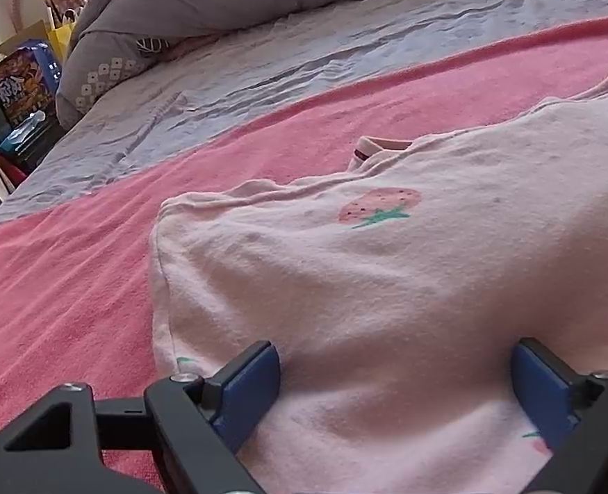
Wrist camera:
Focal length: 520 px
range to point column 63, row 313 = 29 centimeters
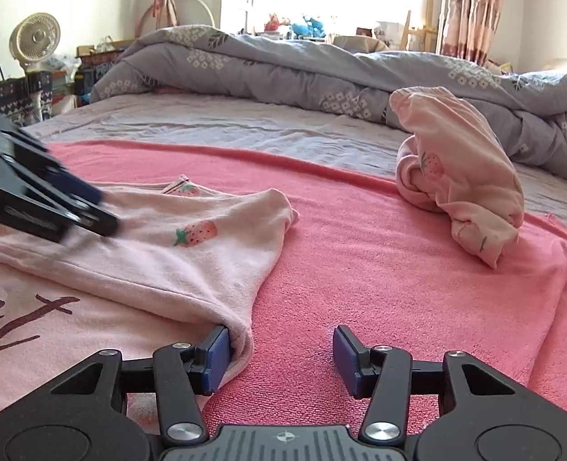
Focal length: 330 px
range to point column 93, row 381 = 7 centimeters
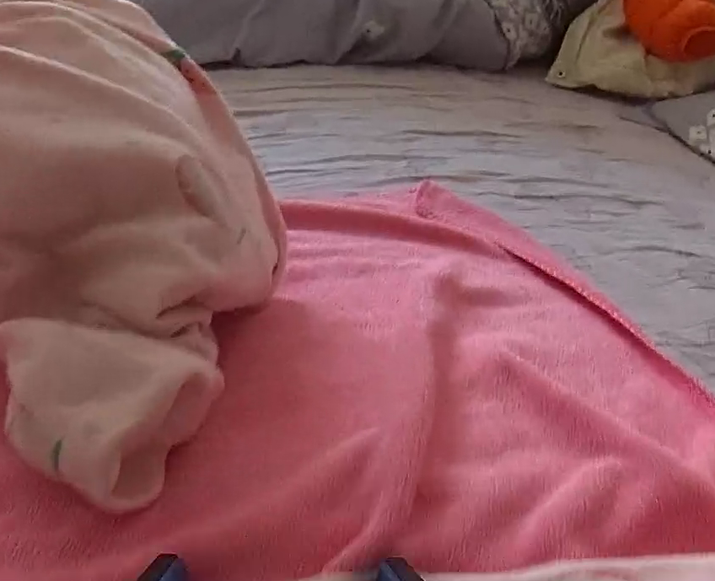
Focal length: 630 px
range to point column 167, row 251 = 18 centimeters
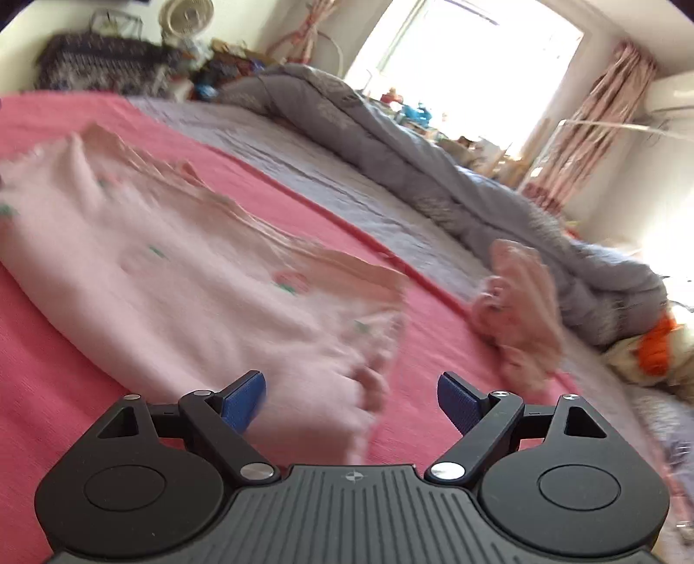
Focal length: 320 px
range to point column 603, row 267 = 79 centimeters
